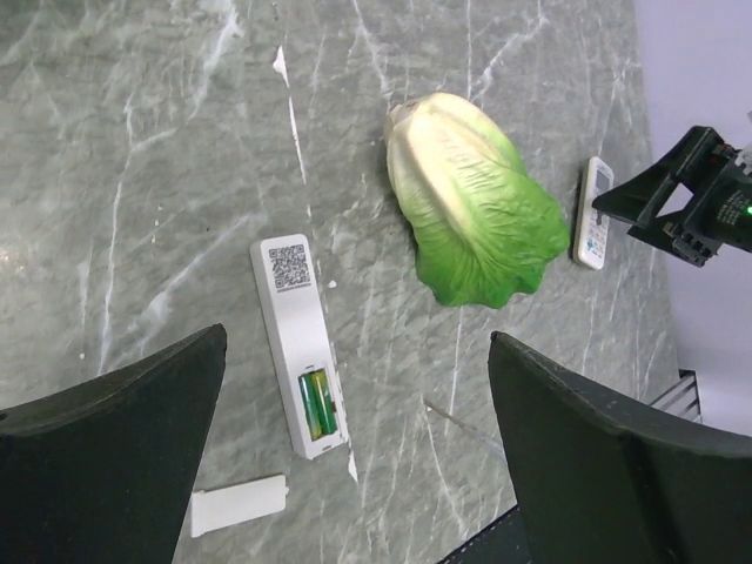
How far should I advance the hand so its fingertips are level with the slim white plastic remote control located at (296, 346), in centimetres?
8.0

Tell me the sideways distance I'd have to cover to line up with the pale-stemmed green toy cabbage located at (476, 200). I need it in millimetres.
76 right

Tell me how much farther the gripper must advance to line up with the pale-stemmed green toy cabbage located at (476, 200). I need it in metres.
0.175

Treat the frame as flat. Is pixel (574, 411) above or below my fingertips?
below

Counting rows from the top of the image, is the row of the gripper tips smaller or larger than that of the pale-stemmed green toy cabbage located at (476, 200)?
larger

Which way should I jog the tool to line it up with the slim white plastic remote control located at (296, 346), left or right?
left

